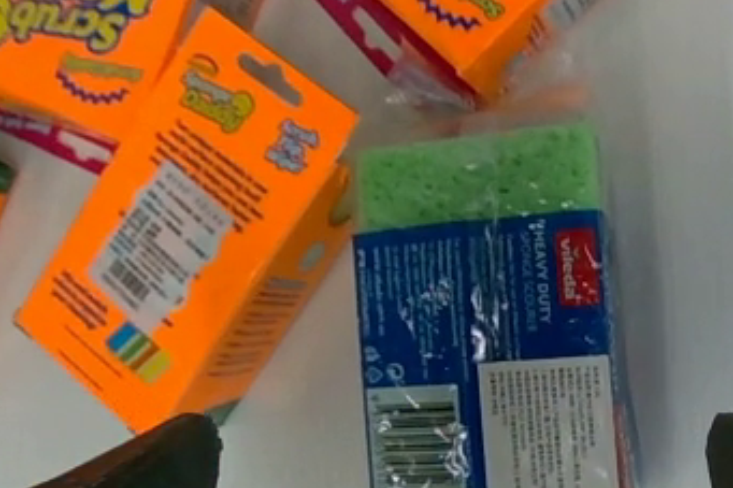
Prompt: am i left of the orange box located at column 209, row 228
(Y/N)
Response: N

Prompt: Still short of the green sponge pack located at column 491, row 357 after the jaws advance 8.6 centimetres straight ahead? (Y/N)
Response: N

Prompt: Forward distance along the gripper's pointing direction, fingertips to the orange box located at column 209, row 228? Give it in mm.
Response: That'd be 120 millimetres.

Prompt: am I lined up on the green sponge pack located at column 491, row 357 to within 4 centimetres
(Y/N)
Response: N

